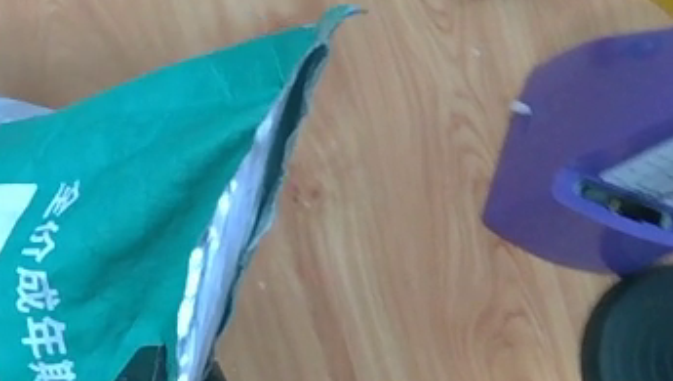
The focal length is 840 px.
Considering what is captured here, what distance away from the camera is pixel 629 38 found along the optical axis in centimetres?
43.2

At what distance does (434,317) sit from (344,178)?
92 mm

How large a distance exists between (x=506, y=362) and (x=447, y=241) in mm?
75

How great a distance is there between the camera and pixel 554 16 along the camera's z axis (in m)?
0.524

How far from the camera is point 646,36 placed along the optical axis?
419 mm

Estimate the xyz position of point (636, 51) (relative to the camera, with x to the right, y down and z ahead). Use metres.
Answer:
(0.137, -0.063, 0.420)

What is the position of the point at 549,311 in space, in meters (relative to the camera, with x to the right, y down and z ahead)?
(0.118, 0.070, 0.492)

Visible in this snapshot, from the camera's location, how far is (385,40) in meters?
0.495

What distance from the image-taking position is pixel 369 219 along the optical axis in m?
0.474

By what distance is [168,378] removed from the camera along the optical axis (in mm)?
121

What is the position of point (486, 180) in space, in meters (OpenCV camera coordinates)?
(0.083, -0.004, 0.496)

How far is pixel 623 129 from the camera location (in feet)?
1.314

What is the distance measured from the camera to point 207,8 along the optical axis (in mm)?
471

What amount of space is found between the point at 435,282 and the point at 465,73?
122 millimetres

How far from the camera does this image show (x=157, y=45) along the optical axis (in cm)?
46.0

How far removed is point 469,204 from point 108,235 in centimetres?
36.5
